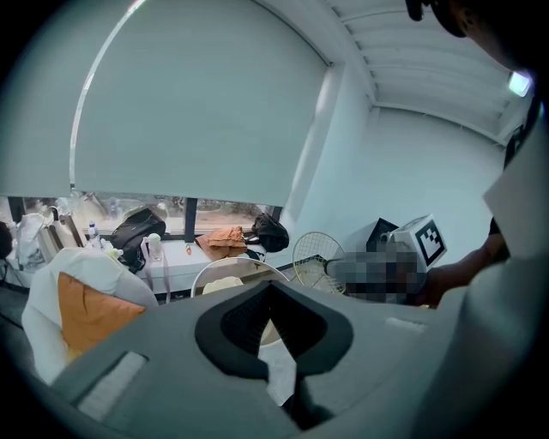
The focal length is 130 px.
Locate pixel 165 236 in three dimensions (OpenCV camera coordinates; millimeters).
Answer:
(-840, 148, 854)

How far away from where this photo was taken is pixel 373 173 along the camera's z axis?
157.0 centimetres

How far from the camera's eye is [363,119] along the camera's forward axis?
140.5 cm

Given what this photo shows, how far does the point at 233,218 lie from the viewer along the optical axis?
57.84 inches

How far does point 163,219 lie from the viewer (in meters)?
0.969

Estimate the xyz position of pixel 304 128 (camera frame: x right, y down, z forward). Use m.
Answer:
(0.335, -0.899, 1.131)

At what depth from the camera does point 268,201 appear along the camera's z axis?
1.234 metres

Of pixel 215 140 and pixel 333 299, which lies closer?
pixel 333 299

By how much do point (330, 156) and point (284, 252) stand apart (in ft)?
3.840

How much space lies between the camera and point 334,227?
2.006 metres

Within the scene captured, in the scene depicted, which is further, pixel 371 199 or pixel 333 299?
pixel 371 199

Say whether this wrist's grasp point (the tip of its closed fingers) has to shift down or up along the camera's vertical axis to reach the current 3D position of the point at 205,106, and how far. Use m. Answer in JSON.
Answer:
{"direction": "up", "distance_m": 0.742}

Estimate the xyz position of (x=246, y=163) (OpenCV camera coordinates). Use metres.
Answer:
(-0.192, -0.420, 0.950)

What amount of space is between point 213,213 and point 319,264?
5.769 ft

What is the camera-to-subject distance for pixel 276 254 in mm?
1375

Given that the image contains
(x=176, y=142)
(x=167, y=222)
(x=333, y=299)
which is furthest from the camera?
(x=167, y=222)

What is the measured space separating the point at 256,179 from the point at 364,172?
1671mm

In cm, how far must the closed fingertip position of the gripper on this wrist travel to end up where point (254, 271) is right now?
94.7

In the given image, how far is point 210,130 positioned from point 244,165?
352 millimetres

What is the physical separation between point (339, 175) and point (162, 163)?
5.812 feet

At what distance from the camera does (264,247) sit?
1.214 metres

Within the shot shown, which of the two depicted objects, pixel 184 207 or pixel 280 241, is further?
pixel 280 241

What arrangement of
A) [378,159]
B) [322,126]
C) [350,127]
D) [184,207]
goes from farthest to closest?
[378,159]
[350,127]
[322,126]
[184,207]

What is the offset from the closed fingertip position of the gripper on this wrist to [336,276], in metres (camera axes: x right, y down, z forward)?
(0.089, 0.035, 0.063)

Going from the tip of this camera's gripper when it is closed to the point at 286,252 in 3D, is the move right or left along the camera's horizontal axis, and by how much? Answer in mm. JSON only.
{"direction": "right", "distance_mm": 171}

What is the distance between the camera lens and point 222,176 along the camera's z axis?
2.886ft

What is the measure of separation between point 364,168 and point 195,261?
2368 millimetres
